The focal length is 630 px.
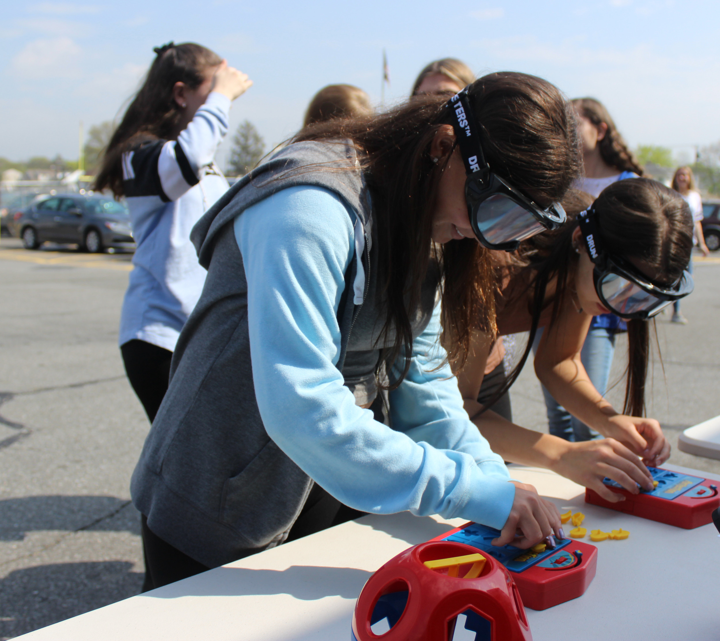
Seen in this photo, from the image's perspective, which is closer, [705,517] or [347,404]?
[347,404]

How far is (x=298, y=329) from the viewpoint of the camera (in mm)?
805

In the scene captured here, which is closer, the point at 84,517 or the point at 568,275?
the point at 568,275

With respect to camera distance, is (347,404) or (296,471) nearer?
(347,404)

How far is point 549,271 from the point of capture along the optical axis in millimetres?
1593

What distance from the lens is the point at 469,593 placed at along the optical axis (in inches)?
24.4

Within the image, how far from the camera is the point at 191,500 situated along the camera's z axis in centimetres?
107

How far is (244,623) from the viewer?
855 mm

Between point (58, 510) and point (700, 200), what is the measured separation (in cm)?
819

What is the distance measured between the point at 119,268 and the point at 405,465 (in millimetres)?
11569

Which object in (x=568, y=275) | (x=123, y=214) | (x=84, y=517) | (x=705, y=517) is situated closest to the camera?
(x=705, y=517)

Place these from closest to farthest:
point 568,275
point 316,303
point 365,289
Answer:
point 316,303
point 365,289
point 568,275

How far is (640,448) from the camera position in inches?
56.1

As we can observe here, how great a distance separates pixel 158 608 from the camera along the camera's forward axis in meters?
0.89

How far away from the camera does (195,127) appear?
200cm

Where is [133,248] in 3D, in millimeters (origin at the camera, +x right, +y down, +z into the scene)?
(-5051, -1605, 14133)

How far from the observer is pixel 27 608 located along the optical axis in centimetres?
209

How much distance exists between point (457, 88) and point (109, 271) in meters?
9.70

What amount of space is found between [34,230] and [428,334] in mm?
15675

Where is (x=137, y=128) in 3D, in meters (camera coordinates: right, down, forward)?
(-0.72, -0.62, 2.05)

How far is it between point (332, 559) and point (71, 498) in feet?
7.44

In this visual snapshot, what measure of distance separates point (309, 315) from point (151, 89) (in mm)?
1581

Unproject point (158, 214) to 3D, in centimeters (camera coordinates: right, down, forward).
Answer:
(-63, -34, 200)
